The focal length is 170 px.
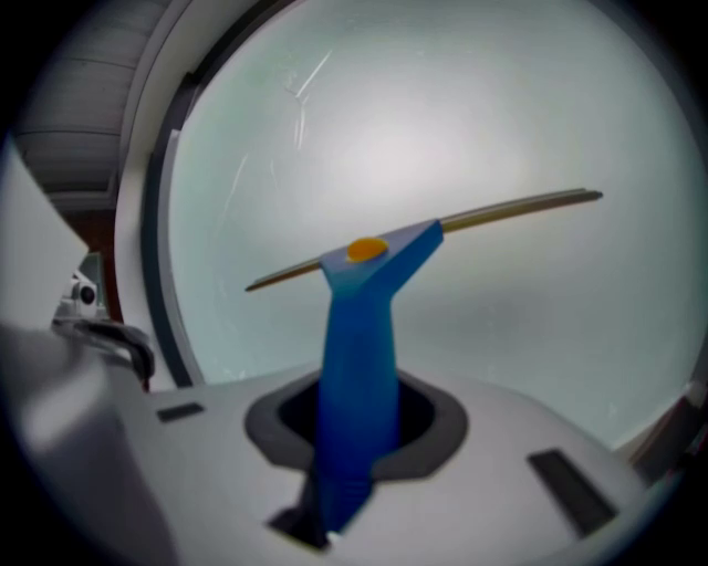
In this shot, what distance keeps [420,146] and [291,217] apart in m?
0.14

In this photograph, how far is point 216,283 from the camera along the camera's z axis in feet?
0.86

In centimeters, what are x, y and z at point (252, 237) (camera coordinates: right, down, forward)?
(-13.8, -5.6, 19.4)

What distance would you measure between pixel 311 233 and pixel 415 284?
0.11 metres

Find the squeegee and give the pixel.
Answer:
(356,333)

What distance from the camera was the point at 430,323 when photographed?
0.12 meters

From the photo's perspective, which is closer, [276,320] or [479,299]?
[479,299]

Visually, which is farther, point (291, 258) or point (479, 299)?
point (291, 258)

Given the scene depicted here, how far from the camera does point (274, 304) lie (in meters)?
0.19

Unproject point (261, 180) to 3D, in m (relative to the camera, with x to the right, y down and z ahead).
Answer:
(-0.122, -0.125, 0.176)

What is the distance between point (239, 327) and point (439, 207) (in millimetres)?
327

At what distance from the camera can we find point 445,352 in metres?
0.12

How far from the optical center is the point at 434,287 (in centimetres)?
11.9

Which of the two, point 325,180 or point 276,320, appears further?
point 276,320

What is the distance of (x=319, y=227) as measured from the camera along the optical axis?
15.1cm

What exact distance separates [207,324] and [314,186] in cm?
43.3

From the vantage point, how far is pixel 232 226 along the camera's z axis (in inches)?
8.35

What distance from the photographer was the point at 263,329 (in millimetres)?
213
